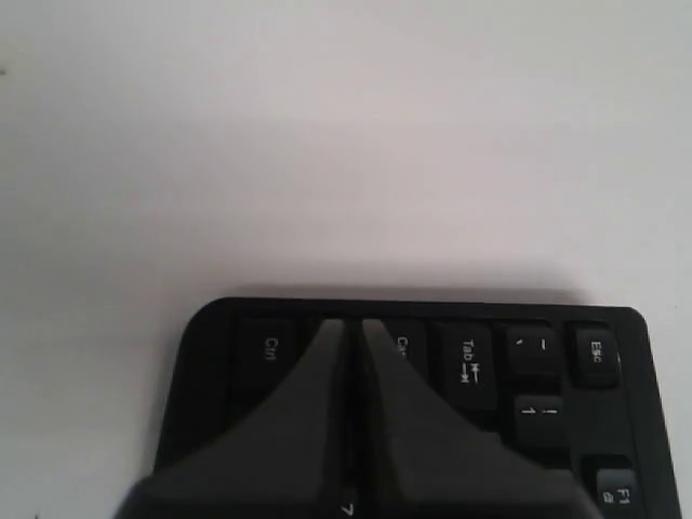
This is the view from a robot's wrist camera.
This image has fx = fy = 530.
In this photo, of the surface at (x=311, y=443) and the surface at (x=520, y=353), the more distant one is the surface at (x=520, y=353).
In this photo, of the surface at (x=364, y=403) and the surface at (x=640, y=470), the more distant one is the surface at (x=640, y=470).
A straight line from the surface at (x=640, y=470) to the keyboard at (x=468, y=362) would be 54 millimetres long.
